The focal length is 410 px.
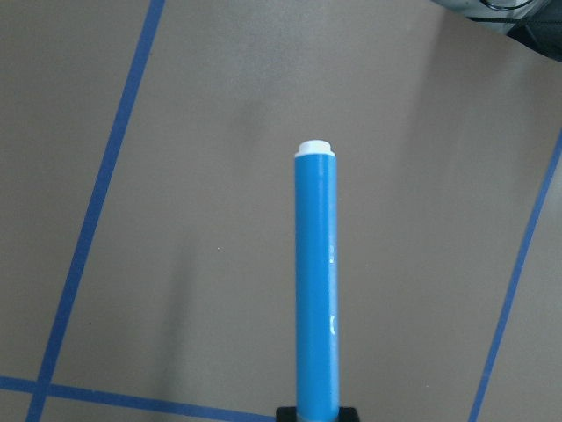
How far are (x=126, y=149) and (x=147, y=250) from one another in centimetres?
8.1

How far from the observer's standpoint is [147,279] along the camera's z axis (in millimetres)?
327

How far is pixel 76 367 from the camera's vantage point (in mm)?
319

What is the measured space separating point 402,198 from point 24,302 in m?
0.326

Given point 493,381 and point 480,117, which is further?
point 493,381

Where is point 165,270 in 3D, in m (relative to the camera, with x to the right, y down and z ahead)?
(-0.094, 0.050, 0.330)

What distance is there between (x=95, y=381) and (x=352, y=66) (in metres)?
0.338

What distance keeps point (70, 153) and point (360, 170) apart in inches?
9.35

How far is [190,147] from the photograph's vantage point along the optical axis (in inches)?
12.88

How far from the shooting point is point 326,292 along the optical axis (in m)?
0.142

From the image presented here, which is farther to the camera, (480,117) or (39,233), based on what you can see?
(480,117)

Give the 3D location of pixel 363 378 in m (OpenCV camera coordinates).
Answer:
(0.077, 0.159, 0.381)

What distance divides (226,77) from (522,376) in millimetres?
423

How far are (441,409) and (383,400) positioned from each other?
0.219ft

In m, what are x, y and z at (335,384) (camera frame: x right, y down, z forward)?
(0.019, 0.062, 0.143)

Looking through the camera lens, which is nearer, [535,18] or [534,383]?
[535,18]

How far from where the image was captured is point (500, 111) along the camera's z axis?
1.287 feet

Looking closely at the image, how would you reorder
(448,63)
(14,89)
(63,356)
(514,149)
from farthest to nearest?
(514,149)
(448,63)
(63,356)
(14,89)

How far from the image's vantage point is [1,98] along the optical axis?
292 millimetres

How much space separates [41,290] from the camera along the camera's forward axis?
309mm

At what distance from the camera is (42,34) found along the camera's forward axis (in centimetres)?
29.5

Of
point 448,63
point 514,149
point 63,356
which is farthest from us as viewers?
point 514,149

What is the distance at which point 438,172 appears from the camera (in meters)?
0.382
